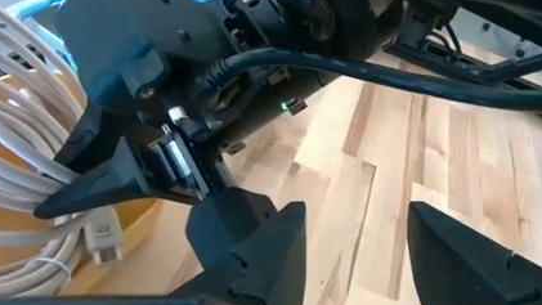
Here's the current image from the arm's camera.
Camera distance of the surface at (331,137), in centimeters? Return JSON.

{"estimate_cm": 46.6}

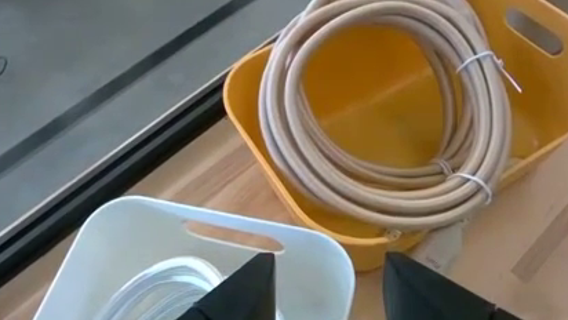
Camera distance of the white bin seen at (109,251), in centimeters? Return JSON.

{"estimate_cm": 22.8}

